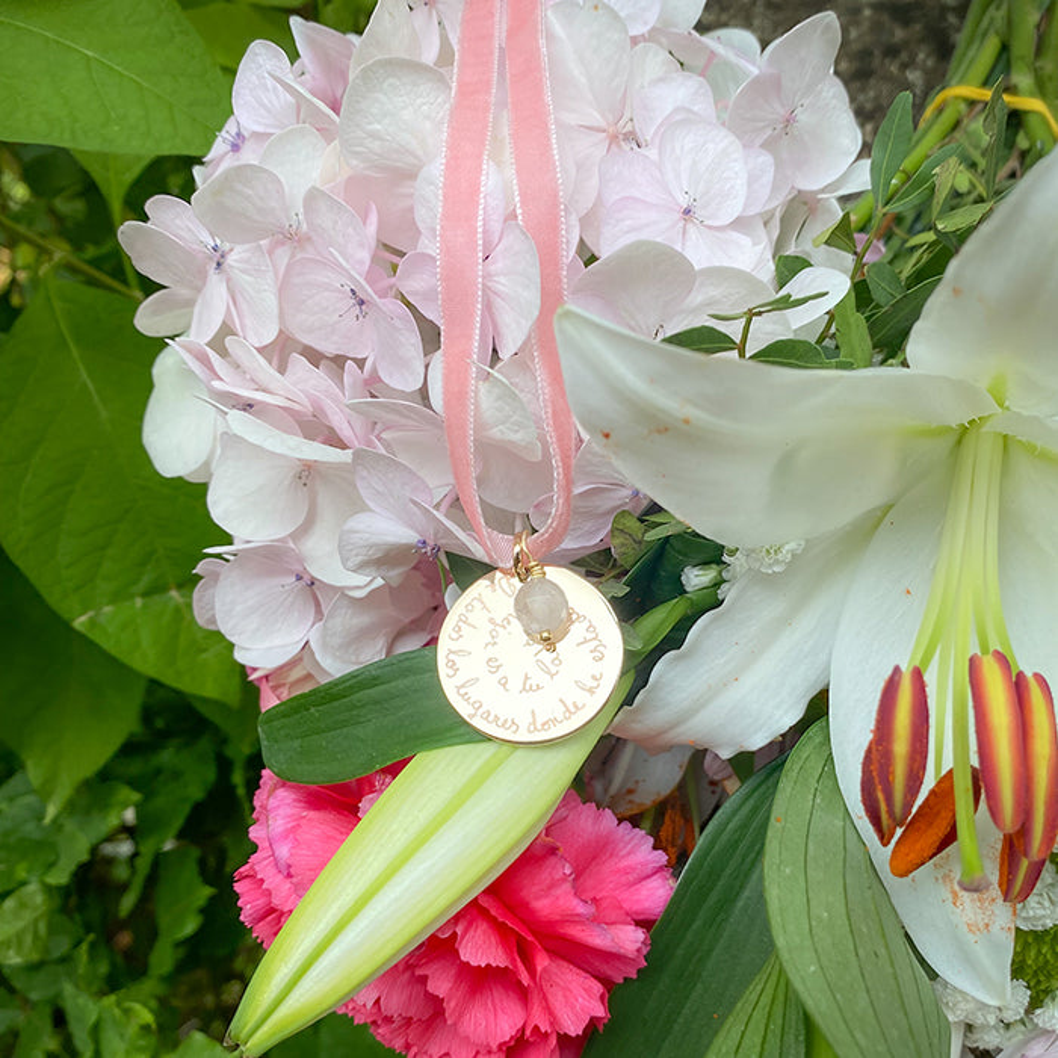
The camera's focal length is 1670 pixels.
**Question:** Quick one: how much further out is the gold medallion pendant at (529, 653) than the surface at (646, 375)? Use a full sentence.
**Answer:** From the viewpoint, the gold medallion pendant at (529, 653) is farther than the surface at (646, 375) by approximately 50mm.

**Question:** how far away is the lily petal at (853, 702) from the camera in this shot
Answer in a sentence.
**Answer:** The distance from the camera to the lily petal at (853, 702) comes out to 276mm.

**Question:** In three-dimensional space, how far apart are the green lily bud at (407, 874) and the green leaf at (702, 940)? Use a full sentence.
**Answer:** The real-world distance between the green lily bud at (407, 874) and the green leaf at (702, 940) is approximately 58mm.

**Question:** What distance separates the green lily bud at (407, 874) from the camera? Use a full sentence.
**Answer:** The green lily bud at (407, 874) lies at roughly 266mm from the camera.

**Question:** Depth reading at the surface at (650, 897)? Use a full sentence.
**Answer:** The camera sees the surface at (650, 897) at a depth of 293mm.

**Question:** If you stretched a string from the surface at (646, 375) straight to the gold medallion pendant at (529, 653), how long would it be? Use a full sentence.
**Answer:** As the crow flies, the surface at (646, 375) to the gold medallion pendant at (529, 653) is 68mm.

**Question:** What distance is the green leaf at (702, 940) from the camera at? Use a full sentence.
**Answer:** In this image, the depth of the green leaf at (702, 940) is roughly 291mm.

